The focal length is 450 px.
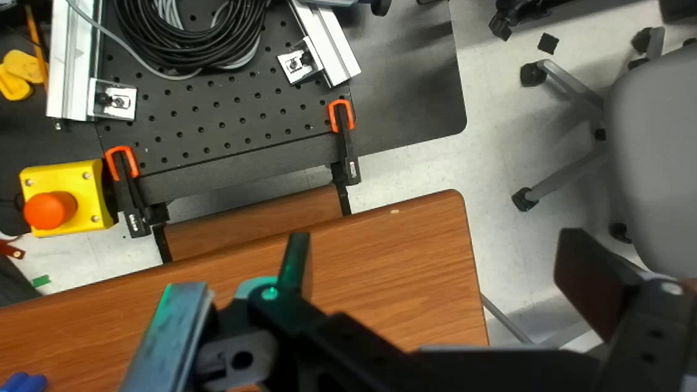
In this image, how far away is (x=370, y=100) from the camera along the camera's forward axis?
22.97 inches

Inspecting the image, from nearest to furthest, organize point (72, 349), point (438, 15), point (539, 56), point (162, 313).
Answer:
point (162, 313)
point (72, 349)
point (438, 15)
point (539, 56)

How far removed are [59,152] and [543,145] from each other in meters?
1.316

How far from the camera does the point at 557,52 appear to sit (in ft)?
4.596

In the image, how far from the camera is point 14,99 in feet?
1.685

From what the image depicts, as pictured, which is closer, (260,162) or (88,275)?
(260,162)

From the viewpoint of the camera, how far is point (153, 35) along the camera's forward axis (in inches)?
20.12

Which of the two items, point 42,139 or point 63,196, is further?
point 42,139

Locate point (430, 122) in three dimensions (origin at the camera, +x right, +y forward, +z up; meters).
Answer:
(0.110, 0.602, 0.098)

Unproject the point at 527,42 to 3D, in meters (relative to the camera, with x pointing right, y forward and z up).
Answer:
(0.546, 1.375, 0.472)

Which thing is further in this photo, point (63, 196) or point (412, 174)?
point (412, 174)

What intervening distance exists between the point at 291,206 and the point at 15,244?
34.88 inches

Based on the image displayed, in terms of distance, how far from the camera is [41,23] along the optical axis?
0.507 metres

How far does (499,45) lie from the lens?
53.67 inches

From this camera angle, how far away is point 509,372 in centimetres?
8.9

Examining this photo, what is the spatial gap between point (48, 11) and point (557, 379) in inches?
23.94

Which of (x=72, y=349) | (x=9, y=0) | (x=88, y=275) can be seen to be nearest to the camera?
(x=9, y=0)

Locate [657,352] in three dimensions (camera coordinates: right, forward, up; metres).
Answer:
(0.059, 0.085, -0.030)

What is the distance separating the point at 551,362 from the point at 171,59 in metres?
0.525

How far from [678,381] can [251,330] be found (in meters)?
0.088

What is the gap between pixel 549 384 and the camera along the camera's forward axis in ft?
0.280

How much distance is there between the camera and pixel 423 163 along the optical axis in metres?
1.375

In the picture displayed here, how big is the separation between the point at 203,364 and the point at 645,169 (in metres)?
1.026
